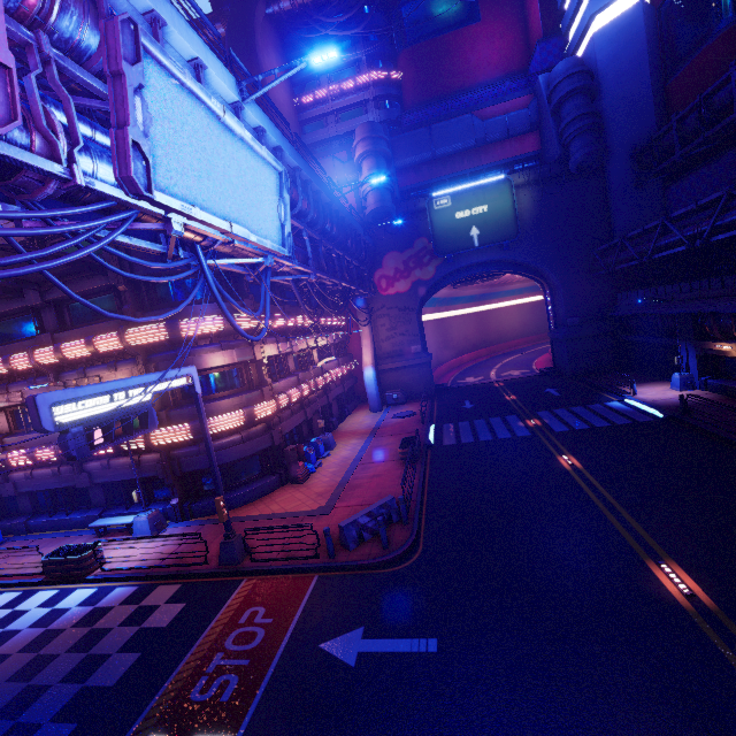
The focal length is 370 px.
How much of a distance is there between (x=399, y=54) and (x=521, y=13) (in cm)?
1351

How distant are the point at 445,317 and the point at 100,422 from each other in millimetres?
50032

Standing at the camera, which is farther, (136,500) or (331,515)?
(136,500)

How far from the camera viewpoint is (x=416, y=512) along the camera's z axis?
14.4 metres

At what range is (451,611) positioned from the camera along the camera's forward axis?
31.1 feet

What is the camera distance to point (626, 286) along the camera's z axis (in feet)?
97.9

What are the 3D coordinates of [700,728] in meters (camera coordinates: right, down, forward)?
(5.49, 5.95, 6.07)

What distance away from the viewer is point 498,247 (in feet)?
111

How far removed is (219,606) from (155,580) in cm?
386

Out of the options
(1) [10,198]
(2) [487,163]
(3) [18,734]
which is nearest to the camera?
(1) [10,198]

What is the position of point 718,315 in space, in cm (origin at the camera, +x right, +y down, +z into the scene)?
(1973, -295, 2073)

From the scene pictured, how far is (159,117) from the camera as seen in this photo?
24.6 ft

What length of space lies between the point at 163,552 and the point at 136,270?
1232 cm

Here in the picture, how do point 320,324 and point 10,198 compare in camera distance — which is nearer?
point 10,198

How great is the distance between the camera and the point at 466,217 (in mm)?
33406

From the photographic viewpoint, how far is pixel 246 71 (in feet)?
42.2

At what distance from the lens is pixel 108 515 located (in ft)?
61.9

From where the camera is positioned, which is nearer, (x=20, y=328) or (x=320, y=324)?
(x=20, y=328)

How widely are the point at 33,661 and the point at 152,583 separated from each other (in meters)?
3.36

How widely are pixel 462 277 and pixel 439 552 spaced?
3229cm

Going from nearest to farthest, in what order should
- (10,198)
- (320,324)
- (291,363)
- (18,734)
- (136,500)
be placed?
1. (10,198)
2. (18,734)
3. (136,500)
4. (291,363)
5. (320,324)

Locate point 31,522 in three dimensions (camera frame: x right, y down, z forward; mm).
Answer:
(-18224, 8380, 19938)

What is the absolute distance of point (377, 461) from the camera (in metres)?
20.9
